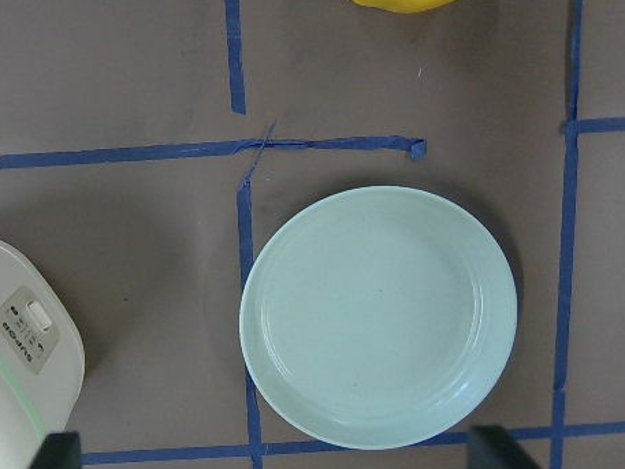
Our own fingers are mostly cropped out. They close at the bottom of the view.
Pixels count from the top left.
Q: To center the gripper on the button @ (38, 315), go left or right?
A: left
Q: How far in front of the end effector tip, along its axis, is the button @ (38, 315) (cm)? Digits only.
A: 23.8
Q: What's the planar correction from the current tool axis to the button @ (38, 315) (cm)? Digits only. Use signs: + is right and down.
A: -12.9, 2.8
